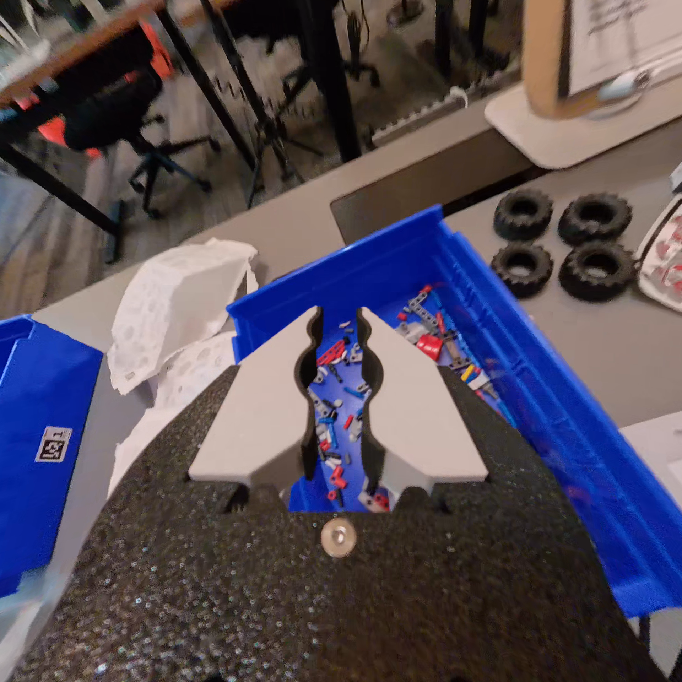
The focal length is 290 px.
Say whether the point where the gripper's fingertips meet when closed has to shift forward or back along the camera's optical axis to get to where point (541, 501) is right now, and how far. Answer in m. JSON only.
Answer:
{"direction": "back", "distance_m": 0.093}

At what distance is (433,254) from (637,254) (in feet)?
0.65

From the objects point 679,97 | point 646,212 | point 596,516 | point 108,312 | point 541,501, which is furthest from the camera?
point 108,312

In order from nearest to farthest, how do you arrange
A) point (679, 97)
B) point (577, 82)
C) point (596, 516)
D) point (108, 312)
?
point (596, 516) → point (577, 82) → point (679, 97) → point (108, 312)

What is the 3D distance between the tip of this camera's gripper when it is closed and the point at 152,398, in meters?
0.35

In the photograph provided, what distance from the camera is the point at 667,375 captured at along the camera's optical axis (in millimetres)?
240

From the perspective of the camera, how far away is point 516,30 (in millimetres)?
1544

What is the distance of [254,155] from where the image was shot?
1799 millimetres

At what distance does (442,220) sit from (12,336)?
548 millimetres

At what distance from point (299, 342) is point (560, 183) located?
400 millimetres

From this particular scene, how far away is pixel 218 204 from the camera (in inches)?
67.36

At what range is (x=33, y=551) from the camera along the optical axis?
318 mm

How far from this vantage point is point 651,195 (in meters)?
0.30

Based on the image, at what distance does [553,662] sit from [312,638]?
0.03 metres

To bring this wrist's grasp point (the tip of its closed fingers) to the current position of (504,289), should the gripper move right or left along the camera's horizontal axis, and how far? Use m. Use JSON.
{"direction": "right", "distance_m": 0.115}

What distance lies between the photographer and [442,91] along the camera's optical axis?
5.038ft

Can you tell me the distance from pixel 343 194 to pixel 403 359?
399mm

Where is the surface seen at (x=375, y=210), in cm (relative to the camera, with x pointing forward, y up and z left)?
(39.8, 18.2, -4.8)

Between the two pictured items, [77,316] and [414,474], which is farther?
[77,316]

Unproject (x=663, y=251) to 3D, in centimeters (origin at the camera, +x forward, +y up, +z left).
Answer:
(27.6, 8.6, -31.2)

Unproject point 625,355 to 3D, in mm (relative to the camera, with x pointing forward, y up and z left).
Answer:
(253, -13, -252)

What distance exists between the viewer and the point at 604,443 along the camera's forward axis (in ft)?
0.53

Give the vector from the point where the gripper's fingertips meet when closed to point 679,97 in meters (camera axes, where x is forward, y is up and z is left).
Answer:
(0.177, 0.265, -0.390)

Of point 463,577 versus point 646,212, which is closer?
point 463,577

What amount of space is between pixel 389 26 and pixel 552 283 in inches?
102.98

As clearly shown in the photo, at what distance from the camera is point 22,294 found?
1.92 meters

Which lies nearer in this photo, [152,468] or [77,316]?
[152,468]
